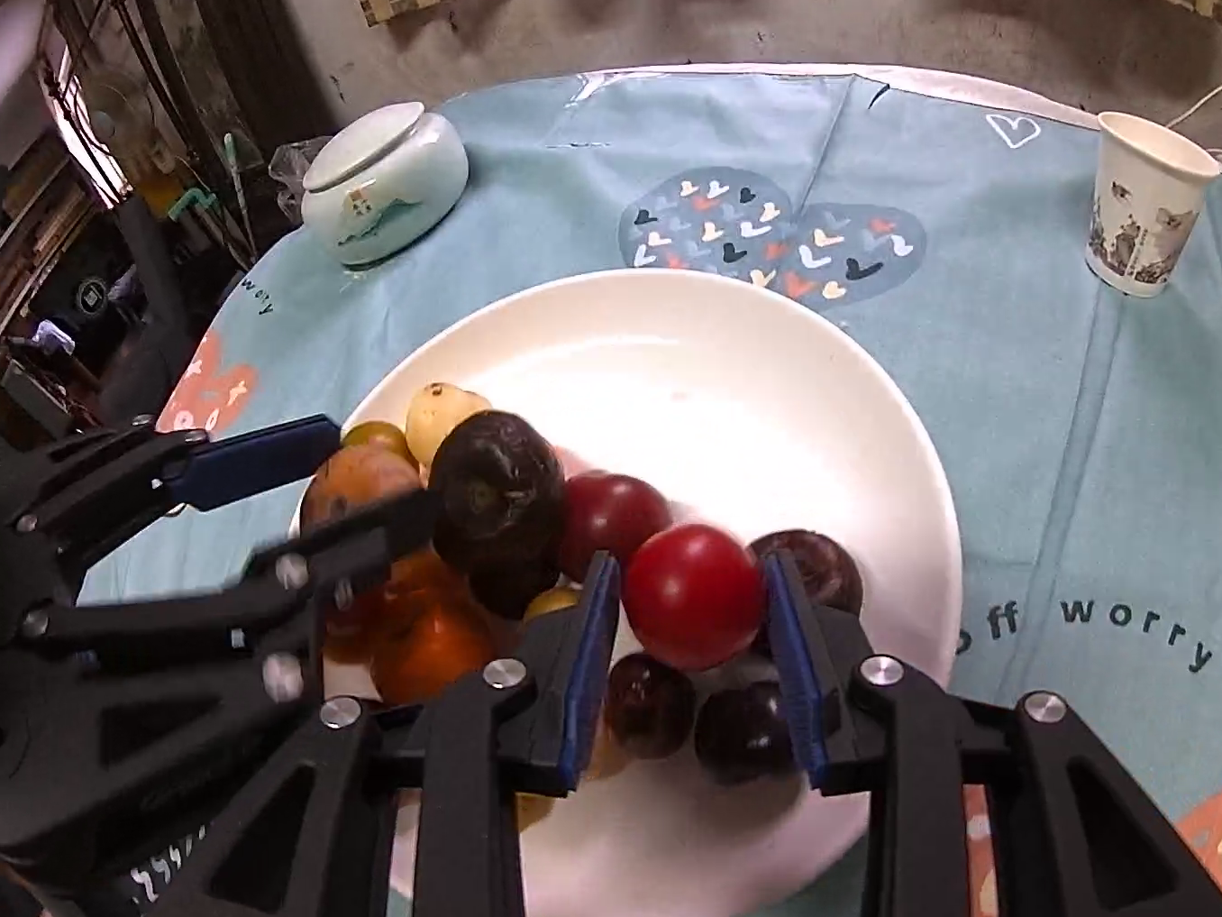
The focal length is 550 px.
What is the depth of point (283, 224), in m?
1.148
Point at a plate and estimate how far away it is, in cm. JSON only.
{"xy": [702, 386], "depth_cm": 21.9}
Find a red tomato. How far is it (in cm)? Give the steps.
Pixel: (692, 585)
Edges: (631, 627), (757, 564)
Apparent size = √((757 − 631)² + (627 − 564)²) = 141 px
Physical size ≈ 2.9 cm
Distance from the camera = focal length × physical size ÷ apparent size = 550 × 2.9 ÷ 141 = 11.3 cm
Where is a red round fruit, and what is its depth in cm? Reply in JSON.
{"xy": [612, 512], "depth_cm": 15.9}
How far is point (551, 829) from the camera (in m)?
0.136
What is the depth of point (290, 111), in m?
0.974
